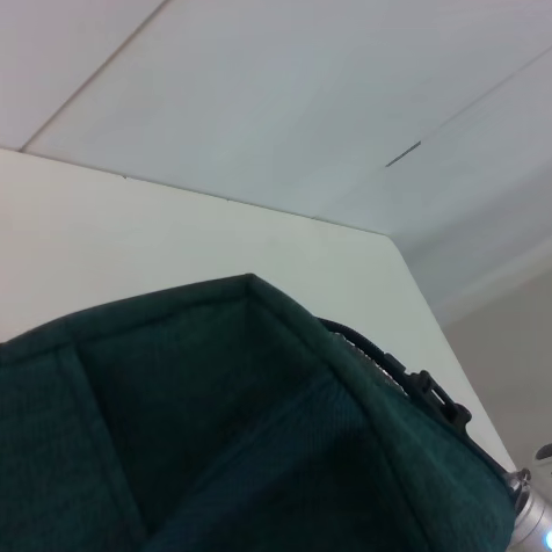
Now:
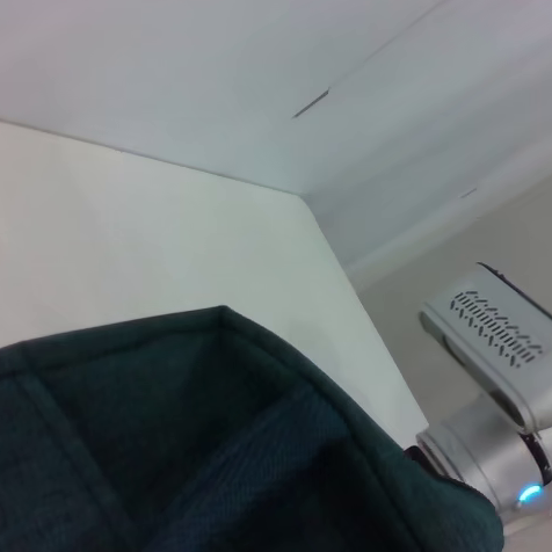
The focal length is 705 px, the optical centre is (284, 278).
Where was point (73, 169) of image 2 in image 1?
[187, 218]
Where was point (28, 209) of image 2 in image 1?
[150, 255]
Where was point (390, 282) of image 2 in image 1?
[474, 319]
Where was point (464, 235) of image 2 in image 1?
out of view
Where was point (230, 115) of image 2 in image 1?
[327, 166]
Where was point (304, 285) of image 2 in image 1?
[391, 325]
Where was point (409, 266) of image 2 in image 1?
[495, 303]
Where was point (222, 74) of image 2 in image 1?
[322, 131]
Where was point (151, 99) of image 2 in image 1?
[258, 154]
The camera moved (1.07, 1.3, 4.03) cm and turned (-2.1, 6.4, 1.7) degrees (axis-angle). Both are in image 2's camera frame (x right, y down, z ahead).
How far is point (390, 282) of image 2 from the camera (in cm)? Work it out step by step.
Same point in image 1: (474, 319)
Lens distortion: small
With the camera's turn undone = (474, 319) rotated by (2.1, -6.4, -1.7) degrees = (392, 288)
Disparity in y = 288 - 282 = 6 px, too small to triangulate
Estimated depth ≈ 160.7 cm
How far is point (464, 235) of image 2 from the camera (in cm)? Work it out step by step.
Same point in image 1: out of view, so can't triangulate
Estimated depth ≈ 154.6 cm
